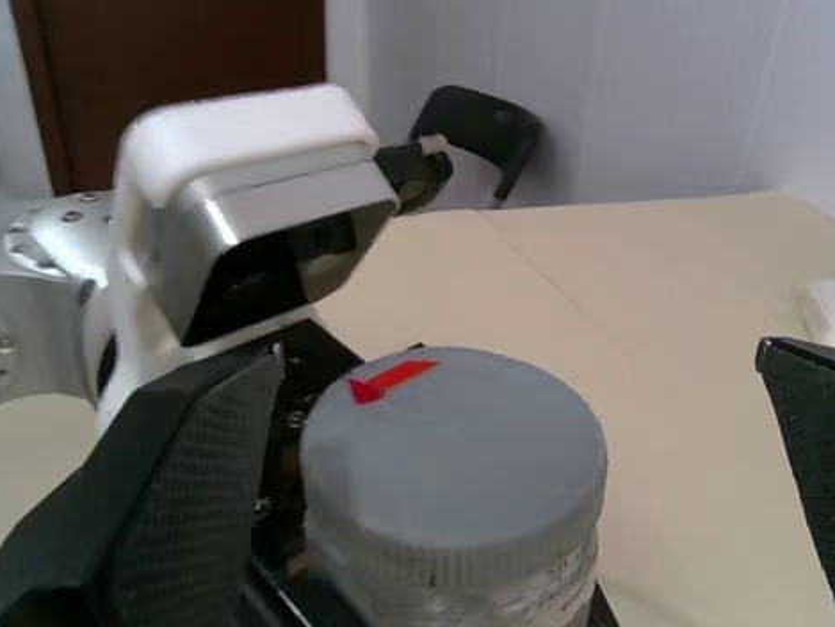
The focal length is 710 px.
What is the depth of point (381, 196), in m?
0.13
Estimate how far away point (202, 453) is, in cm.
7.4
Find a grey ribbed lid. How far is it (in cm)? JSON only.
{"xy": [453, 444], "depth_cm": 11.2}
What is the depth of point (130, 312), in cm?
14.2
